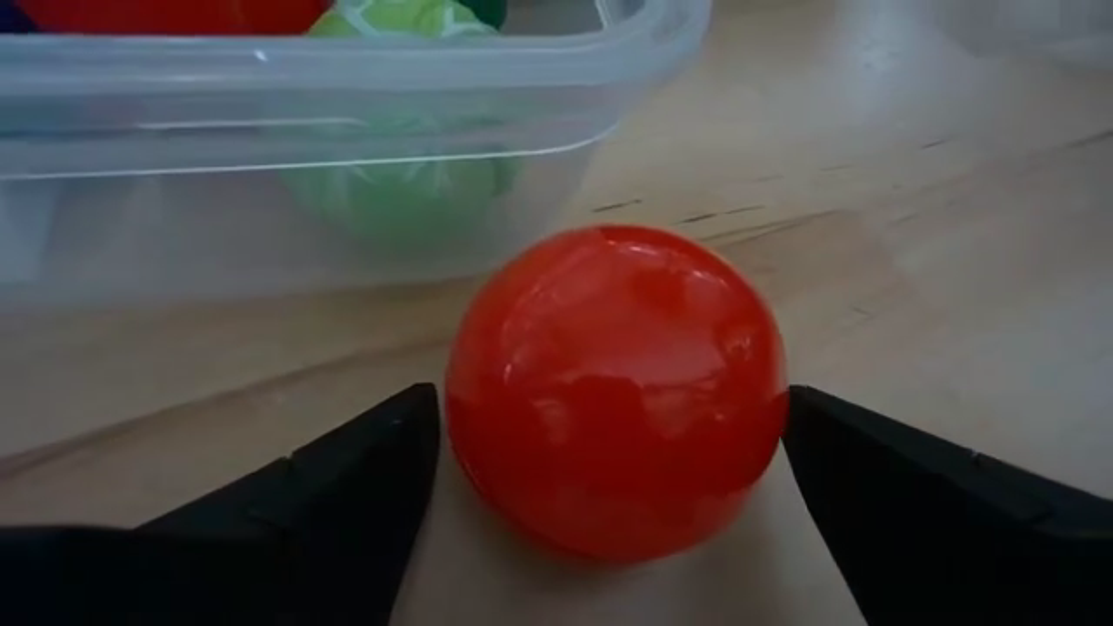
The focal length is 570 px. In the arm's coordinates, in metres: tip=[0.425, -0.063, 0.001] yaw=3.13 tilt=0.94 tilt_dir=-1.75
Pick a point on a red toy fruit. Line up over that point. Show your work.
Red toy fruit: at (607, 392)
Where the gripper would land: (612, 416)
Offset right in the picture ≈ -0.009 m
Offset up in the picture ≈ -0.008 m, ignoring height (the point only appears above the landing spot because of the viewpoint)
Picture right, in the arm's axes = (cos(yaw), sin(yaw)) = (cos(3.13), sin(3.13)) = (-1.000, 0.012)
Picture up, in the arm's axes = (-sin(yaw), cos(yaw)) = (-0.012, -1.000)
Move = offset right * picture right + offset up * picture up = -0.009 * (-1.000, 0.012) + (-0.008) * (-0.012, -1.000) = (0.009, 0.008) m
Goal = tip + move = (0.425, -0.063) + (0.009, 0.008) = (0.434, -0.055) m
Length of the move = sqrt(0.009^2 + 0.008^2) = 0.012 m
Already lined up (within 0.02 m)? 0.012 < 0.02, so yes
